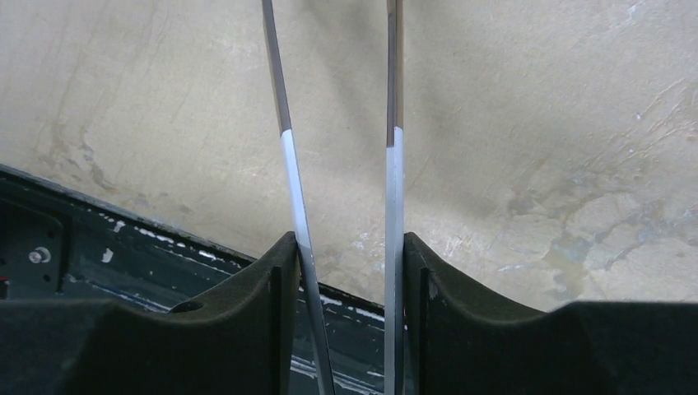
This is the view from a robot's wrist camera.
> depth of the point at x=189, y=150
25.4 cm
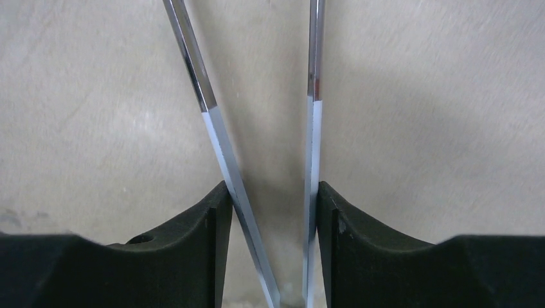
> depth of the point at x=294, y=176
15.1 cm
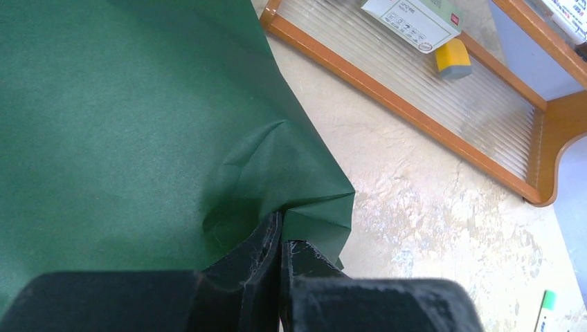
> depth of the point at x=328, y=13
36.3 cm
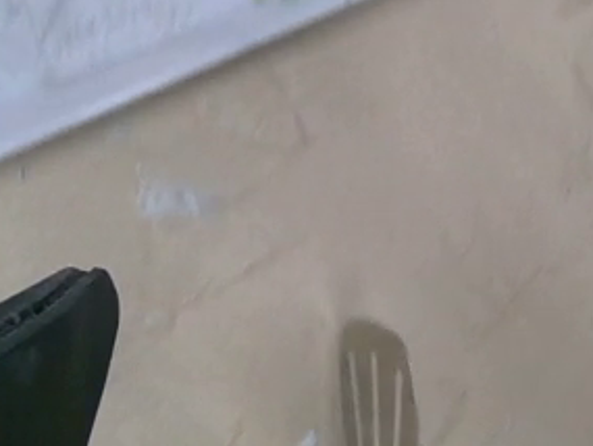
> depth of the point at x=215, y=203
26.9 cm
